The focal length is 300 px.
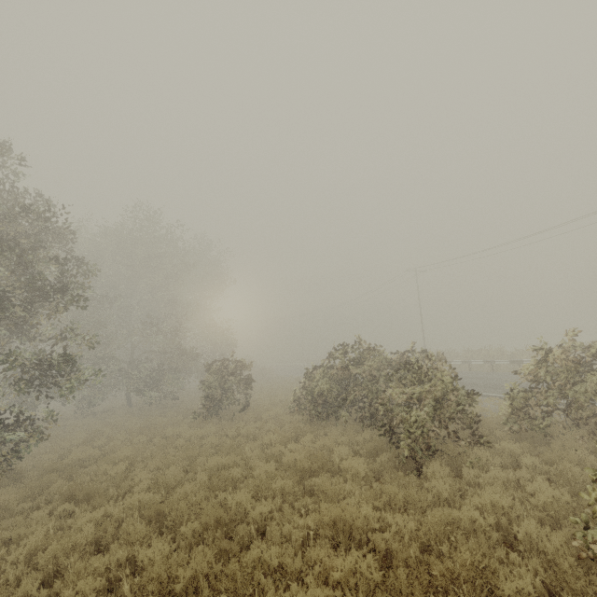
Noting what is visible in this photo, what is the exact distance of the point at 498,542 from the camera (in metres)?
4.79

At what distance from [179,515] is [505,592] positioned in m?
5.80

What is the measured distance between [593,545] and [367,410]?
747 cm

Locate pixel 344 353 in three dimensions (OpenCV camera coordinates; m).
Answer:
(1.94, 2.30, 12.57)

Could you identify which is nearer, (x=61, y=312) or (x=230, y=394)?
(x=61, y=312)

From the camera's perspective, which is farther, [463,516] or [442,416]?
[442,416]

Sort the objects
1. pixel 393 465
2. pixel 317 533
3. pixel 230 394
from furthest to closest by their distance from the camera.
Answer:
pixel 230 394 → pixel 393 465 → pixel 317 533

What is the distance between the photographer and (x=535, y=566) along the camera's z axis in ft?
13.2

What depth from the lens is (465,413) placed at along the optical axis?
8398mm

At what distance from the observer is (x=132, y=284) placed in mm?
28656

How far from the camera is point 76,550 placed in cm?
590

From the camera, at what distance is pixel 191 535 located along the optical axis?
573cm

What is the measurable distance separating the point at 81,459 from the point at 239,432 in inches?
241

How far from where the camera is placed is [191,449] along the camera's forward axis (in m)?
10.5

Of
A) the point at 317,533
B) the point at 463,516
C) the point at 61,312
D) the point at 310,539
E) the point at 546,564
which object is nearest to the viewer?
the point at 546,564

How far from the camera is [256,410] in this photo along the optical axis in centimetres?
1681

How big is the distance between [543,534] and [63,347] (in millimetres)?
13117

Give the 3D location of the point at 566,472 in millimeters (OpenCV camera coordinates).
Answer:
(5429, 3522, 6043)

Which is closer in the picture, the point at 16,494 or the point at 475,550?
the point at 475,550

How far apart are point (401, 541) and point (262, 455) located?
19.0 feet

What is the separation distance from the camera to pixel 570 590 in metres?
3.56

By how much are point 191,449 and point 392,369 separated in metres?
8.24

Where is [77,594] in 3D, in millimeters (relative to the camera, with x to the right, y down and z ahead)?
(-3216, 4318, 4352)
